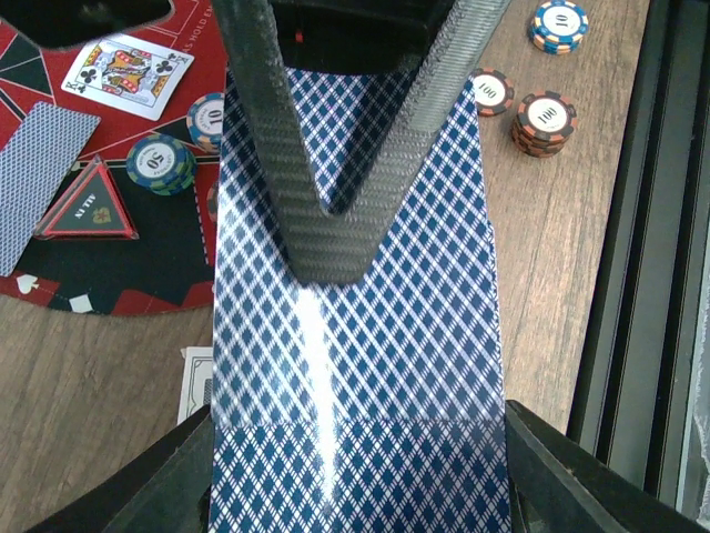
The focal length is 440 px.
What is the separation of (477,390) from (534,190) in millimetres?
252

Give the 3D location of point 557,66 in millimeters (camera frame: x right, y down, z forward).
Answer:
(151, -156, 329)

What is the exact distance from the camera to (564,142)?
0.962 feet

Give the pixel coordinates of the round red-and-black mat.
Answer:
(112,279)

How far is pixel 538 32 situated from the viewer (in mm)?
329

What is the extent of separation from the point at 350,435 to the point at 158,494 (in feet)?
0.110

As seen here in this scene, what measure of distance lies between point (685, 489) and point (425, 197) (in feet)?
0.890

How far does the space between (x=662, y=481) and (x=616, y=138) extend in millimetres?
227

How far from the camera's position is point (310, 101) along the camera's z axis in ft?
0.314

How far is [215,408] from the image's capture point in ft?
0.263

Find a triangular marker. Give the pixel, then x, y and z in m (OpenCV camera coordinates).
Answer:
[88,204], at (-0.185, -0.045, 0.294)

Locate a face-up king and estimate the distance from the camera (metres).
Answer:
(128, 74), 0.329 metres

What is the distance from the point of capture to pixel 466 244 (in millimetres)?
90

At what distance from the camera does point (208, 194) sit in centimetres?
30.0

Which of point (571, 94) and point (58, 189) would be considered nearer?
point (58, 189)

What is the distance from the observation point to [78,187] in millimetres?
297

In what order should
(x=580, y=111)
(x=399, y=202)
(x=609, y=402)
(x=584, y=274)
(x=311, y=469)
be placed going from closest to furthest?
(x=311, y=469) < (x=399, y=202) < (x=609, y=402) < (x=584, y=274) < (x=580, y=111)

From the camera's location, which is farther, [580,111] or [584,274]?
[580,111]

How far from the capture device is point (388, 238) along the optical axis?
90 mm

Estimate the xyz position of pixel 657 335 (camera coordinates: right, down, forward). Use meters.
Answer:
(0.189, 0.041, 0.273)
